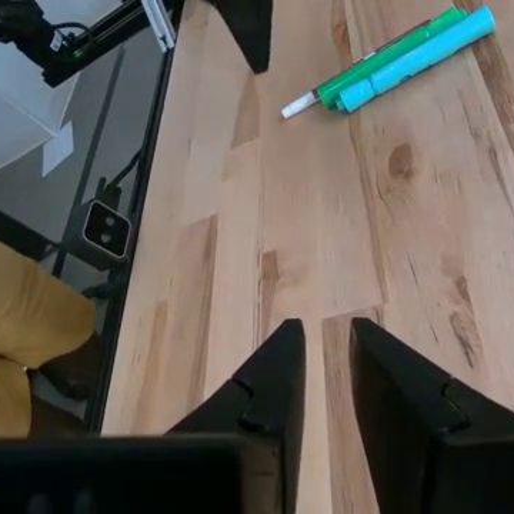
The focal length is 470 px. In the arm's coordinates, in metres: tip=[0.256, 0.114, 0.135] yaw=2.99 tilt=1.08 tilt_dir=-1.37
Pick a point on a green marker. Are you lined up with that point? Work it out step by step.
Green marker: at (327, 92)
Spot straight below the gripper: (485, 454)
Error right in the image ≈ -0.050 m
Error up in the image ≈ 0.272 m
Image right, in the arm's axes = (cos(yaw), sin(yaw)) = (cos(2.99), sin(2.99)) = (-0.989, 0.151)
Image up, in the arm's axes = (-sin(yaw), cos(yaw)) = (-0.151, -0.989)
Move = error right × image right + error up × image up = -0.050 × (-0.989, 0.151) + 0.272 × (-0.151, -0.989) = (0.008, -0.277) m
Target = tip + move = (0.256, 0.114) + (0.008, -0.277) = (0.264, -0.163) m
Distance to move = √(0.008² + (-0.277)²) = 0.277 m
Lined up (within 0.02 m)? 0.277 ≥ 0.02, so no
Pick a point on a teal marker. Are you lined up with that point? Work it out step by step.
Teal marker: at (476, 26)
Spot straight below the gripper: (485, 454)
Error right in the image ≈ 0.064 m
Error up in the image ≈ 0.271 m
Image right, in the arm's axes = (cos(yaw), sin(yaw)) = (cos(2.99), sin(2.99)) = (-0.989, 0.151)
Image up, in the arm's axes = (-sin(yaw), cos(yaw)) = (-0.151, -0.989)
Move = error right × image right + error up × image up = 0.064 × (-0.989, 0.151) + 0.271 × (-0.151, -0.989) = (-0.104, -0.258) m
Target = tip + move = (0.256, 0.114) + (-0.104, -0.258) = (0.152, -0.144) m
Distance to move = √((-0.104)² + (-0.258)²) = 0.278 m
Lined up (within 0.02 m)? 0.278 ≥ 0.02, so no
